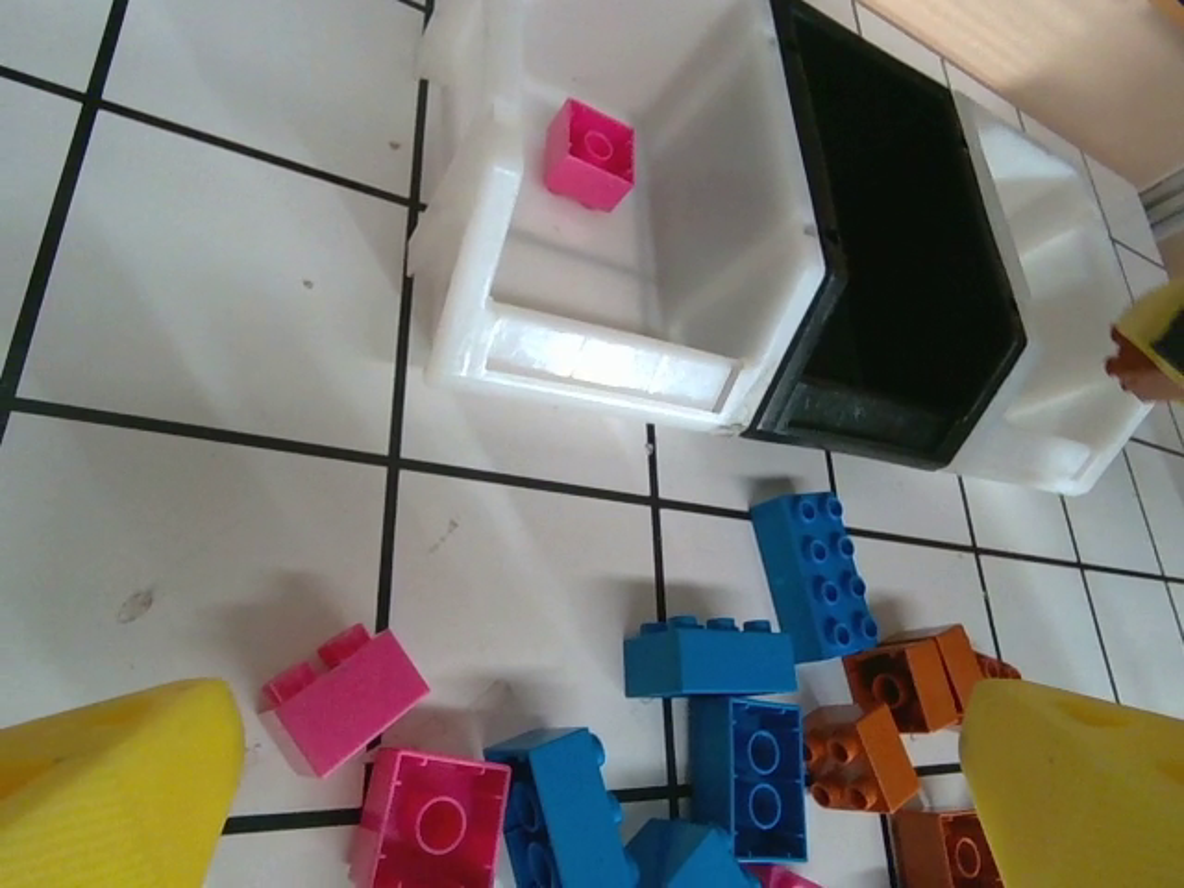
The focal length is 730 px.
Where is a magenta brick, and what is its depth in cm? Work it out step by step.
Location: (433, 813)
Opposite edges: (362, 815), (499, 836)
Apparent span = sqrt((499 - 362)^2 + (836 - 815)^2) = 139 px
Physical span: about 3.5 cm
Depth = focal length * physical span / apparent span = 730 * 3.5 / 139 = 18.4 cm
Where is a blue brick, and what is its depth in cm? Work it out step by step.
Location: (807, 550)
Opposite edges: (790, 496), (837, 656)
Apparent span = sqrt((837 - 790)^2 + (656 - 496)^2) = 167 px
Physical span: about 6.2 cm
Depth = focal length * physical span / apparent span = 730 * 6.2 / 167 = 27.1 cm
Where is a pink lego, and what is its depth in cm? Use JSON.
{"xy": [326, 713], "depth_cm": 16.8}
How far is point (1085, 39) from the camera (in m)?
0.564
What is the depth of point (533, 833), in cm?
19.8
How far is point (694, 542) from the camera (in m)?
0.280
